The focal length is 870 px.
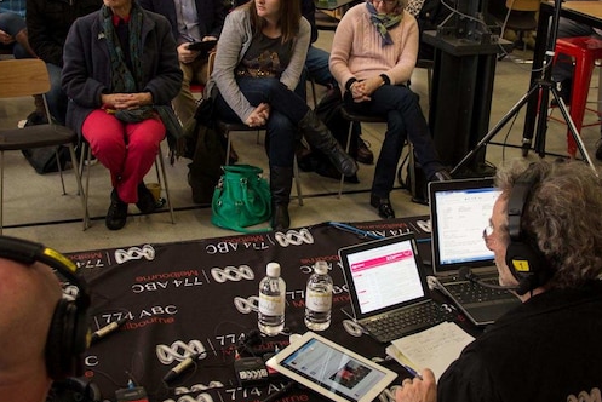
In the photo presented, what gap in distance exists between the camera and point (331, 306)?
234cm

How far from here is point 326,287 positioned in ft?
7.47

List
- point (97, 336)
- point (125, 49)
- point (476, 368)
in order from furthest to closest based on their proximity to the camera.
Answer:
point (125, 49)
point (97, 336)
point (476, 368)

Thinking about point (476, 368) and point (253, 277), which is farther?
point (253, 277)

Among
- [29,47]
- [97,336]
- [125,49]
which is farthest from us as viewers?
[29,47]

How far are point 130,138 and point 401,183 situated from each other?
5.30ft

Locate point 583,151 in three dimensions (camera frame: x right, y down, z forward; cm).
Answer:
(135, -24, 419)

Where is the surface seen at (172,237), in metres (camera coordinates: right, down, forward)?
(-0.62, 0.18, 4.17)

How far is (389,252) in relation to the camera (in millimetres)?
2403

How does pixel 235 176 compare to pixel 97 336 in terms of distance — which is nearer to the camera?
pixel 97 336

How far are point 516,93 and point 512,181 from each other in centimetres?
493

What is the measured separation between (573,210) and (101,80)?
2967mm

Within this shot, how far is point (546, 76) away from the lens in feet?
14.9

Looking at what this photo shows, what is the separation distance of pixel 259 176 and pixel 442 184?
73.5 inches

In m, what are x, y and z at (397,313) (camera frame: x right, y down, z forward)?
(0.26, 0.30, 2.35)

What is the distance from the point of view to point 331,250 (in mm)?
2685

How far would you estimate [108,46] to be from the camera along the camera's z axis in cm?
413

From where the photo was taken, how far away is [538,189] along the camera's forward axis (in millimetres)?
1745

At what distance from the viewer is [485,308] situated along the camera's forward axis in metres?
2.37

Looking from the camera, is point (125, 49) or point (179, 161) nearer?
point (125, 49)

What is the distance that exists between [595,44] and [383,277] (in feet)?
11.5

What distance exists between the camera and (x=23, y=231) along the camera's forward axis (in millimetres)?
4119

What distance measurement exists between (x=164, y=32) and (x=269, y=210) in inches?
40.5
